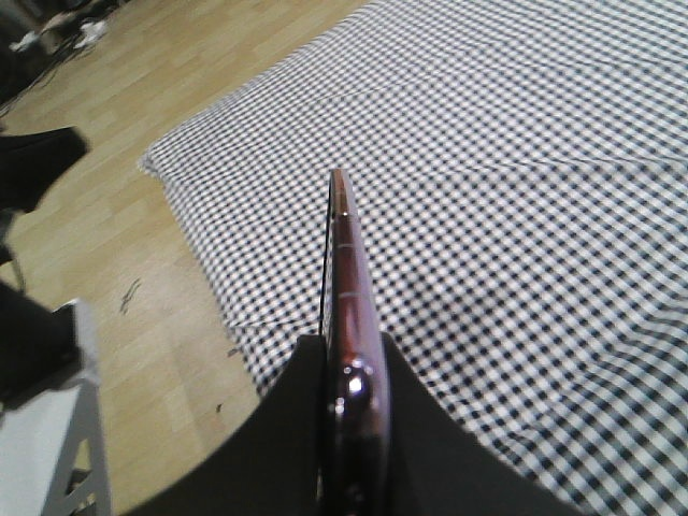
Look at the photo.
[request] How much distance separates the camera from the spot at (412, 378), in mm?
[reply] Roughly 105 millimetres from the viewpoint.
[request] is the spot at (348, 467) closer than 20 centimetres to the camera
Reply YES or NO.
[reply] YES
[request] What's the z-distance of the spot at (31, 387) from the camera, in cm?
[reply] About 55.0 centimetres.
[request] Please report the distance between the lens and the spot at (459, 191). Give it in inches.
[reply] It's roughly 33.8 inches from the lens.
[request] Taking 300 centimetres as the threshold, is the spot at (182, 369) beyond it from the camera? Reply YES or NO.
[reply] NO
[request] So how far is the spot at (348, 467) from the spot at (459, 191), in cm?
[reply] Approximately 79.9 centimetres.
